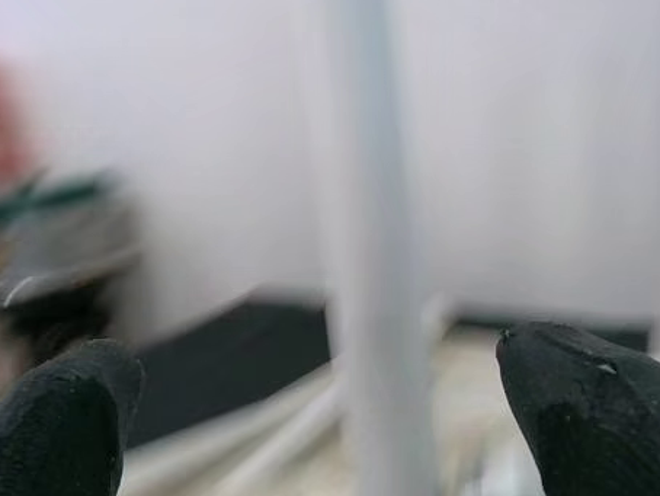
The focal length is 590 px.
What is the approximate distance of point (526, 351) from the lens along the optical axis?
0.091 metres

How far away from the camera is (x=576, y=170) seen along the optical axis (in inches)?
33.69

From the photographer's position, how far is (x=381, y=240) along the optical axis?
7.50 inches

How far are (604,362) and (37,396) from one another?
0.071m

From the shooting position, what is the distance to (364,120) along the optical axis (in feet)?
0.620

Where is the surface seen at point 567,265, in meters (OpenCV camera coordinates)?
(0.339, 0.026, 0.872)

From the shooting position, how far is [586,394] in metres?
0.077

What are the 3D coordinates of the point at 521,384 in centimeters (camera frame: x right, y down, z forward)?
(2.9, 2.1, 9.2)

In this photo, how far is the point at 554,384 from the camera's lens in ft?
0.272

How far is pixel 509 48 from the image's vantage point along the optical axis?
87.2 cm

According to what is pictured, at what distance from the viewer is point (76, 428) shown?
0.072m

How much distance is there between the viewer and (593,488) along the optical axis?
73mm

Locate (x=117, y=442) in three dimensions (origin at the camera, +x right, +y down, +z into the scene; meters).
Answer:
(-0.030, 0.028, 0.082)
